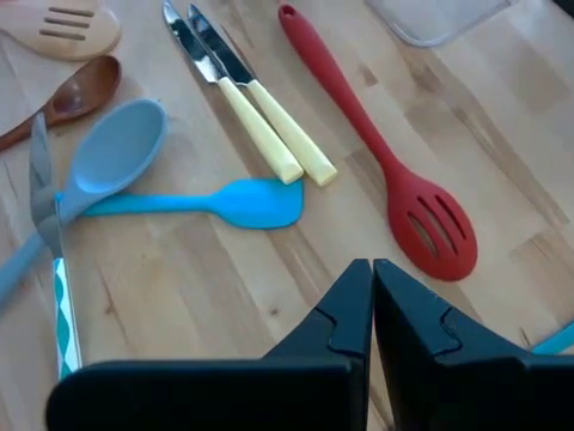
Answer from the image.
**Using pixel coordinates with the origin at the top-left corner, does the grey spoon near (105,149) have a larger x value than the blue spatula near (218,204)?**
no

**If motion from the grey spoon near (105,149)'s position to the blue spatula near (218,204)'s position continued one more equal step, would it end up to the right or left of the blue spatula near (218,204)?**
right

